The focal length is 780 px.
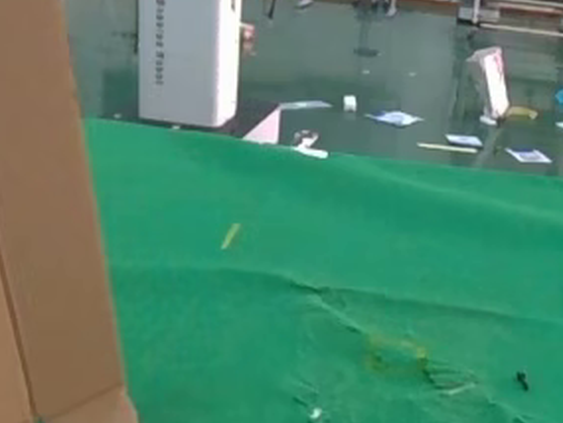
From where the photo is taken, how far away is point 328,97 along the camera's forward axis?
4.168 metres

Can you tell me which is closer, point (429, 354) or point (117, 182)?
point (429, 354)

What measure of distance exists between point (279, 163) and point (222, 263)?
0.234m

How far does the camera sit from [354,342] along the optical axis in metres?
0.478

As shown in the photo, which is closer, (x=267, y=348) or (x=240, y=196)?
(x=267, y=348)

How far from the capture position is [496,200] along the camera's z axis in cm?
72.0

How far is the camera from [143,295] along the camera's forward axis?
1.726ft

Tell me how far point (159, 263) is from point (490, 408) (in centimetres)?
26.5

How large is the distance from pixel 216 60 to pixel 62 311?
87.00 inches

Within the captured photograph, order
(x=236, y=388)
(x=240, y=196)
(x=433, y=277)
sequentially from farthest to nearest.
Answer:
(x=240, y=196) → (x=433, y=277) → (x=236, y=388)

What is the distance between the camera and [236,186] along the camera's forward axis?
727 mm

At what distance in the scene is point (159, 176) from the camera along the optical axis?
0.746 metres

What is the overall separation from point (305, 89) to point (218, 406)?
3.980 metres

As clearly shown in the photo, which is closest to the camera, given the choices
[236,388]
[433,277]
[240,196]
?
[236,388]

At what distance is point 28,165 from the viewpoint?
13.36 inches

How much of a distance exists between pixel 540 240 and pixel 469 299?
14.0 centimetres

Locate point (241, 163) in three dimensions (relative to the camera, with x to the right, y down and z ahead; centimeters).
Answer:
(-3.8, -4.8, 78.8)

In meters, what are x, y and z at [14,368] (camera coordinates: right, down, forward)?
(-0.118, 0.070, 0.356)

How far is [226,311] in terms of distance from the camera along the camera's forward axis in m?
0.508

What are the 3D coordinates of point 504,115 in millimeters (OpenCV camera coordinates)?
(1184, -508, 4024)

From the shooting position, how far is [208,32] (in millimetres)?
2481

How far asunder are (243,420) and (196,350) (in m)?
0.072
